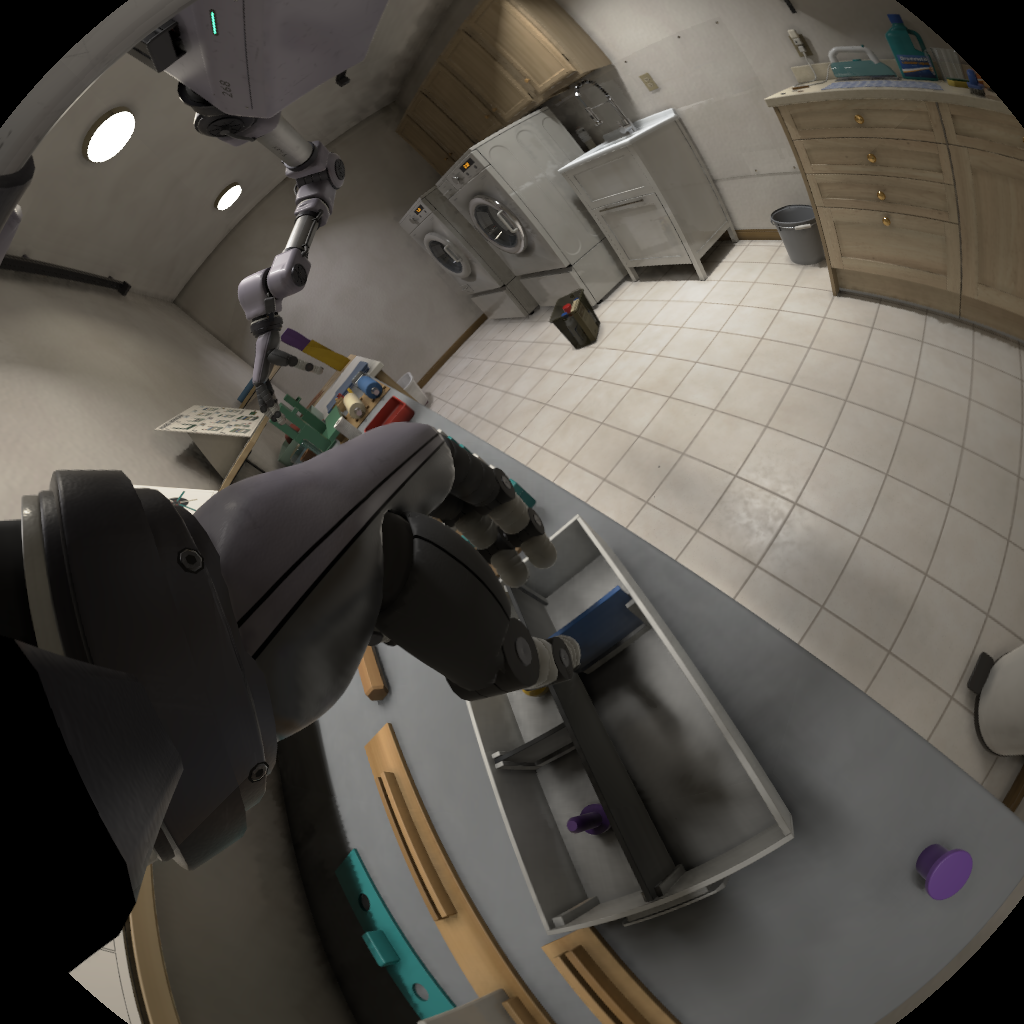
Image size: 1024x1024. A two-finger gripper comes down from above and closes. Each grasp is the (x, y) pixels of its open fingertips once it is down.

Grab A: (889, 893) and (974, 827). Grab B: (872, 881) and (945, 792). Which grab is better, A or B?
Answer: A

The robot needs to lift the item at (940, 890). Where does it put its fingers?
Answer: [[900, 899], [964, 821]]

